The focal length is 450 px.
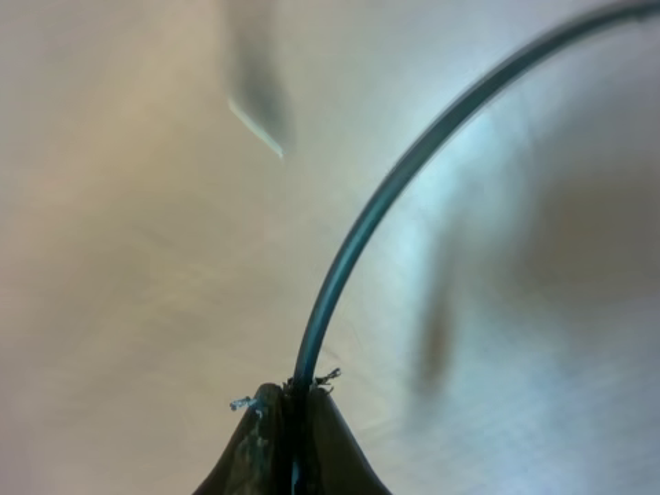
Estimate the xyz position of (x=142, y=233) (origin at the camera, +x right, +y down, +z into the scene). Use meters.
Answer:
(-0.122, -0.009, 0.282)

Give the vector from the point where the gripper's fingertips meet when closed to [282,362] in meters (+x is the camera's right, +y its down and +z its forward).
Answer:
(-0.021, 0.030, 0.154)

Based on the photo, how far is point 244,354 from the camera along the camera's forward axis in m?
0.259

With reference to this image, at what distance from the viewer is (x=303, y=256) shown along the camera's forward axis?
236 mm

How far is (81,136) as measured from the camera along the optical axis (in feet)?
0.967

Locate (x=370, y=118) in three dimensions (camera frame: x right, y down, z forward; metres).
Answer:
(0.019, -0.061, 0.213)

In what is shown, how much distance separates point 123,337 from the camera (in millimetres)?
300

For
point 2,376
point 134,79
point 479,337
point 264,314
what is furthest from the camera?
point 2,376

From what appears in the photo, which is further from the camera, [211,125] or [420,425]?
[211,125]

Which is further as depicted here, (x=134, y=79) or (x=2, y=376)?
(x=2, y=376)

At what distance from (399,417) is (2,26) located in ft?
1.268

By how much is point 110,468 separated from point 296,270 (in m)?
0.226

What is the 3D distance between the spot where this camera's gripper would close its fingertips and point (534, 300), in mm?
136

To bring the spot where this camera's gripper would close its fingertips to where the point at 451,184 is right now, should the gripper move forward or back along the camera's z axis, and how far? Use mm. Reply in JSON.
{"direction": "forward", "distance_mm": 107}

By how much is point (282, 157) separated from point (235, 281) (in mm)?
76

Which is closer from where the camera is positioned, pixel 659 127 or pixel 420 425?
pixel 659 127

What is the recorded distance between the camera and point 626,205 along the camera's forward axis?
6.96 inches

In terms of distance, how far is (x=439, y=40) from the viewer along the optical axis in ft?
0.647

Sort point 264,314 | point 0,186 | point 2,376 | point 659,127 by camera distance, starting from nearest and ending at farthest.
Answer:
point 659,127 → point 264,314 → point 0,186 → point 2,376

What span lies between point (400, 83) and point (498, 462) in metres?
0.179

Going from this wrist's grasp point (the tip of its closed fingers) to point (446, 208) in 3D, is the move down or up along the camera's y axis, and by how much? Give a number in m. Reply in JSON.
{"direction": "up", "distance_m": 0.052}

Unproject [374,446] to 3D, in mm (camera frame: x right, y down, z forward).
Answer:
(23, 102, 232)

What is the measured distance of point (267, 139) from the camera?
237 mm

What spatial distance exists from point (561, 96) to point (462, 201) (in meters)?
0.055

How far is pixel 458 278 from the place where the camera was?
20.5cm

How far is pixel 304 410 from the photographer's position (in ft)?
0.272

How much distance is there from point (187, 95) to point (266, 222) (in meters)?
0.090
